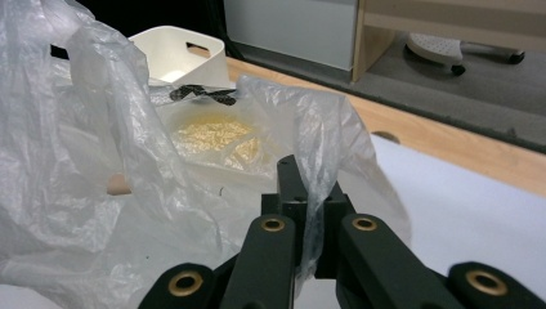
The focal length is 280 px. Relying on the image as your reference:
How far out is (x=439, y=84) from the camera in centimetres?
147.7

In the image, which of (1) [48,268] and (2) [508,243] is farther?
(2) [508,243]

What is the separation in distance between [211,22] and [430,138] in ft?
4.593

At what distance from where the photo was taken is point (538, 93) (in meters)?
1.337

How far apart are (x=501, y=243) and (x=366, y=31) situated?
139.1 cm

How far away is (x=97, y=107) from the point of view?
0.164m

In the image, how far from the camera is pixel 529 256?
25.8 cm

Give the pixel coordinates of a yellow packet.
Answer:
[215, 131]

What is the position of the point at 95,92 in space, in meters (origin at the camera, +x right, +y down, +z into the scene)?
(-0.104, -0.037, 0.164)

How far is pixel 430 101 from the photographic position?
4.574 feet

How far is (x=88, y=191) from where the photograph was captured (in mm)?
166

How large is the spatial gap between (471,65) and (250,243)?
6.391ft

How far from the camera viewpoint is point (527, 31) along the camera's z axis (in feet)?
3.332

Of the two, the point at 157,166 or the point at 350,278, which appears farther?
the point at 157,166

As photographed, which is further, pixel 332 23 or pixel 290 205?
pixel 332 23

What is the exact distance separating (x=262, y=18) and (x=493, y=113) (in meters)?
1.312

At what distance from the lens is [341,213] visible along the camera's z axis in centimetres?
7.9

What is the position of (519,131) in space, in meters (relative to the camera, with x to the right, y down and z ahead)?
(1.050, -0.094, 1.181)
